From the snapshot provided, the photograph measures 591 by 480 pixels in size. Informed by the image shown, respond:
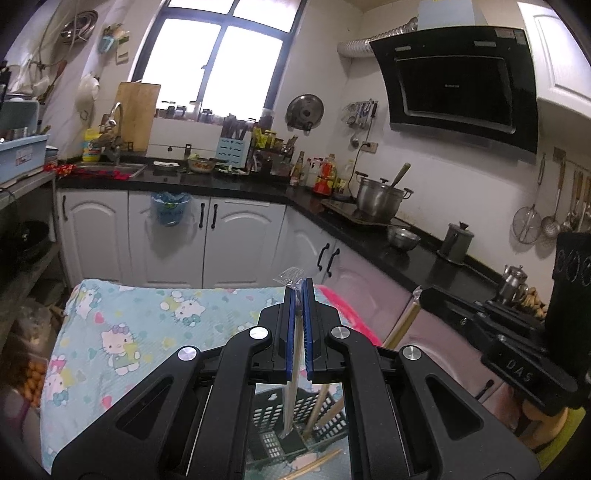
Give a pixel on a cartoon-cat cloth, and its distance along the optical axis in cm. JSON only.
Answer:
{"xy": [122, 324], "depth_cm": 36.1}

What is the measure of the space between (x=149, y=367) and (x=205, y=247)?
841 mm

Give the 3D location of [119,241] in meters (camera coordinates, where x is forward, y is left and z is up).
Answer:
(0.867, 0.852, -0.030)

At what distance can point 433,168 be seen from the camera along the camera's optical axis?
1.03 m

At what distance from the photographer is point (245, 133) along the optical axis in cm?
146.8

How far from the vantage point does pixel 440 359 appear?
1.488ft

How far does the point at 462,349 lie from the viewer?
404mm

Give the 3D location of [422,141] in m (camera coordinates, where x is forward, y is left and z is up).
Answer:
(1.073, -0.729, 0.534)

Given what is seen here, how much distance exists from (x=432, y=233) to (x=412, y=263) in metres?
0.50

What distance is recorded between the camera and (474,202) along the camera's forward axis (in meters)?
0.82

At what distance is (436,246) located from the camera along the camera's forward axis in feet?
3.25

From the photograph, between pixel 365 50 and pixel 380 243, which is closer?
pixel 380 243

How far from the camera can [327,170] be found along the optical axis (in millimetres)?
1405

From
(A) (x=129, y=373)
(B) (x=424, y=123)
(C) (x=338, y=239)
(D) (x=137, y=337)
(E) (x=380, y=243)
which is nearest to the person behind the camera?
(A) (x=129, y=373)

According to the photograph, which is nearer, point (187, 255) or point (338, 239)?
point (338, 239)

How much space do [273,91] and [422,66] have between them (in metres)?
1.11

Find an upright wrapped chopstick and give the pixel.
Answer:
[292, 368]

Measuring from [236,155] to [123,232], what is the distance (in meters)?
0.91

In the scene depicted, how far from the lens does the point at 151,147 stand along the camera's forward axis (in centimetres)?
120.5
